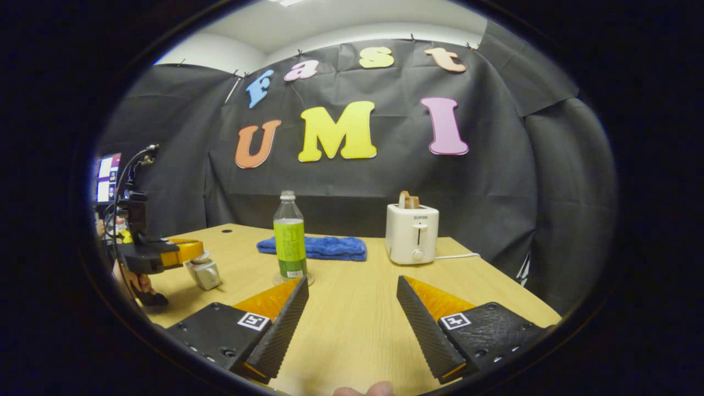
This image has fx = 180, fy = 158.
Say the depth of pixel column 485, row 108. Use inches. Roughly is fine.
around 20 inches
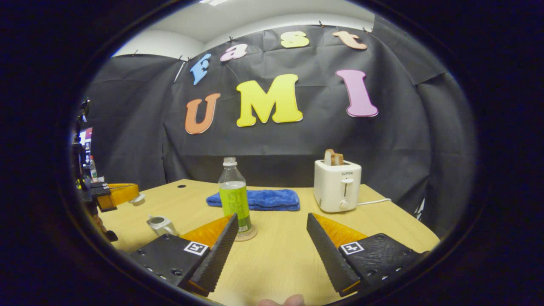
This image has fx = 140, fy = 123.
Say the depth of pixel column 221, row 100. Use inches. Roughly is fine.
around 30 inches
